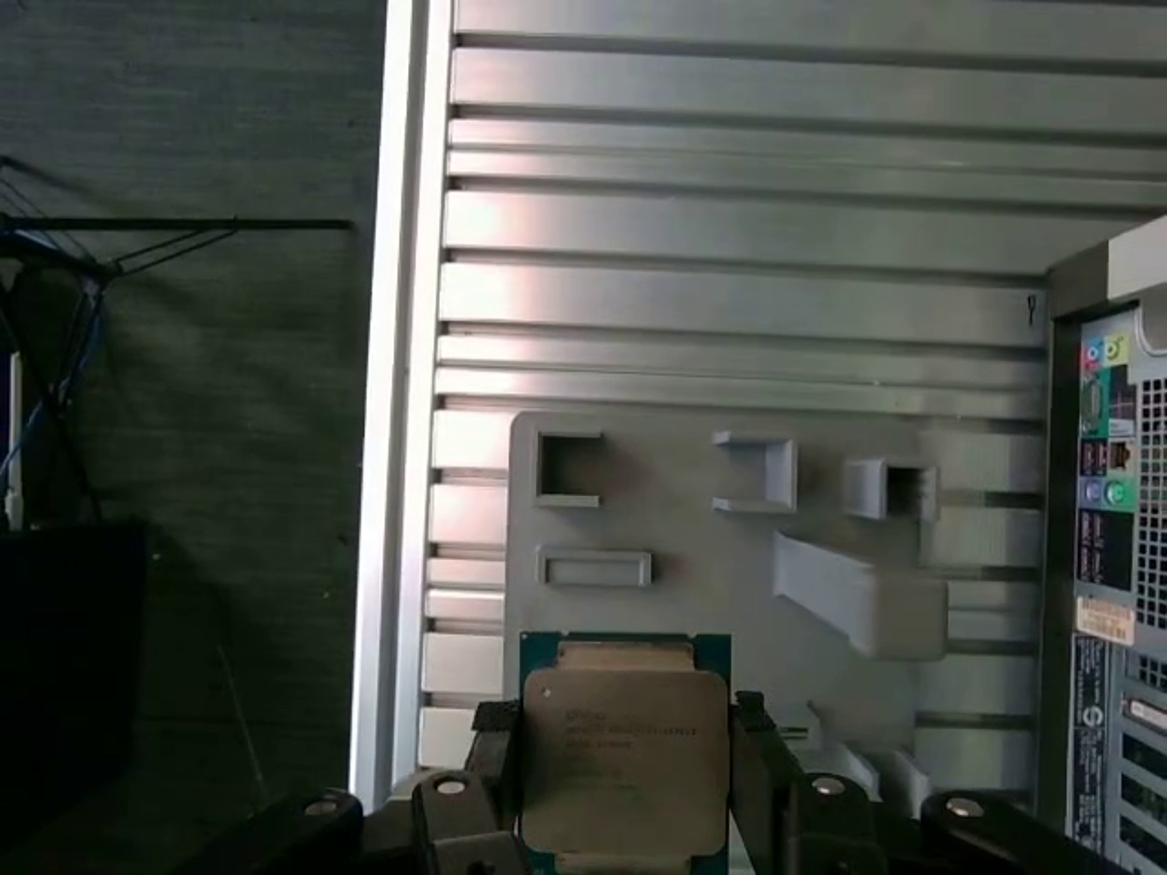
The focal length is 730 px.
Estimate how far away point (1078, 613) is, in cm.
36.4
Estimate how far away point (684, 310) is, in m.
0.391
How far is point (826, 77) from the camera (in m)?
0.394
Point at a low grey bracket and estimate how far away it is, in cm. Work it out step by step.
Position in the image: (626, 569)
Endpoints: (538, 565), (651, 570)
Span in pixels = sqrt((651 - 538)^2 + (570 - 565)^2) = 113 px
Actual span ≈ 5.7 cm
Depth = focal length * actual span / span in pixels = 730 * 5.7 / 113 = 36.8 cm
